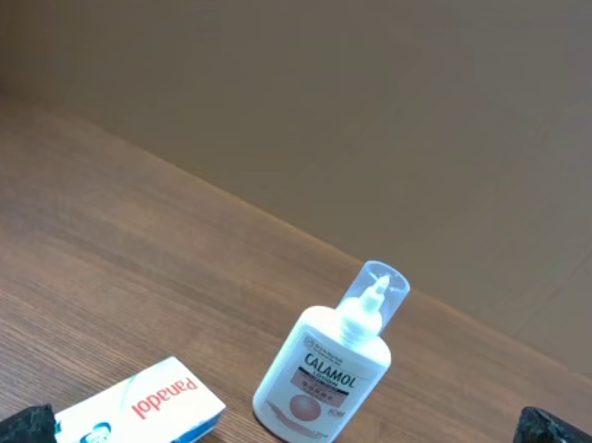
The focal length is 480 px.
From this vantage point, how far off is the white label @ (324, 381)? 0.292 metres
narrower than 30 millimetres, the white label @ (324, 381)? No
